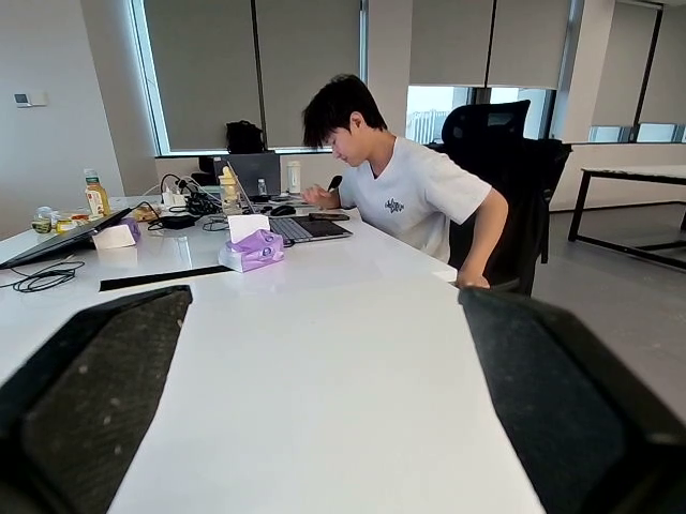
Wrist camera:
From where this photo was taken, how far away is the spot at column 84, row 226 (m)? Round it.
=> Approx. 0.93m
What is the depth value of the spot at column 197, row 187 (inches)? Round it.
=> Approx. 52in
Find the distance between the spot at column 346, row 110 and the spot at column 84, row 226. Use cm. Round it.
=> Approx. 80cm
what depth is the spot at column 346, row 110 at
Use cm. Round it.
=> Approx. 86cm
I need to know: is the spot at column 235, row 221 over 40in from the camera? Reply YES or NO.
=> NO
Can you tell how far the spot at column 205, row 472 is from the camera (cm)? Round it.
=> Approx. 25cm
